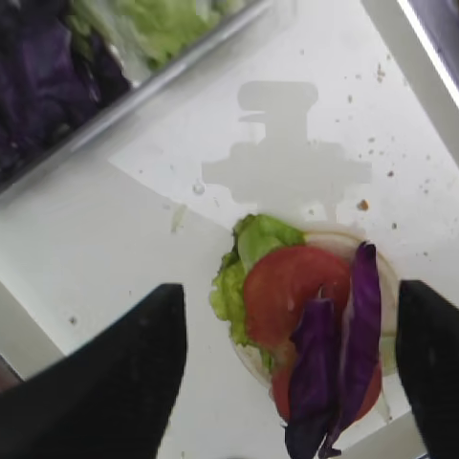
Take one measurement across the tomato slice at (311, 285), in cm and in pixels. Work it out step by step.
Real size ≈ 5.2 cm
Edge pixels: (246, 311), (349, 271)
Size in pixels = √((349 - 246)² + (311 - 271)²) = 110 px
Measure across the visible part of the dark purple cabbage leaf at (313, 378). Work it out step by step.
Real size ≈ 2.2 cm
Edge pixels: (291, 377), (337, 380)
Size in pixels = √((337 - 291)² + (380 - 377)²) = 46 px
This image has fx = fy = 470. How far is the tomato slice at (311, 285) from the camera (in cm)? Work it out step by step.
Depth = focal length · real size / size in pixels = 470 · 5.2 / 110 = 22.2 cm
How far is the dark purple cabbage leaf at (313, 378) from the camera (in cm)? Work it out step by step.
Depth = focal length · real size / size in pixels = 470 · 2.2 / 46 = 22.5 cm
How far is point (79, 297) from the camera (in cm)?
25.5
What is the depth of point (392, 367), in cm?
23.9
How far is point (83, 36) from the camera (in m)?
0.208
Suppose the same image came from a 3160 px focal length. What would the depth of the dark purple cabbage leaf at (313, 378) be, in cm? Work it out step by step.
Depth = focal length · real size / size in pixels = 3160 · 2.2 / 46 = 151.1 cm
